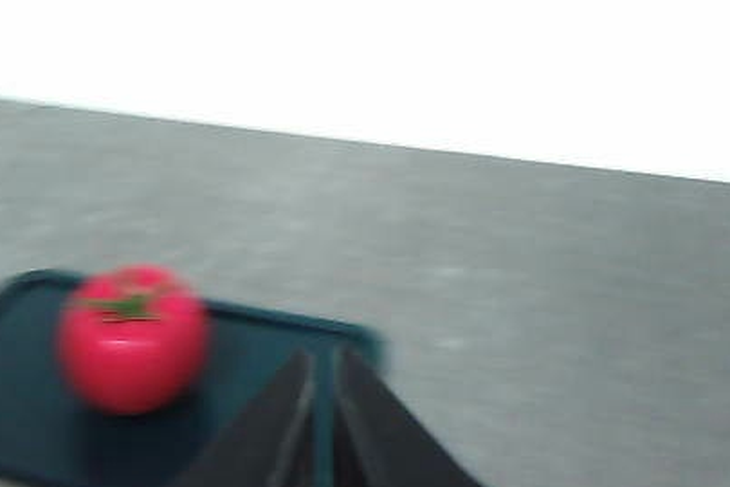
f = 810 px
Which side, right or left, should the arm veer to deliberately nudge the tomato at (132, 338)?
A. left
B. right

A

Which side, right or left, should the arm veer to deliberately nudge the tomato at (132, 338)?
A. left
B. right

A

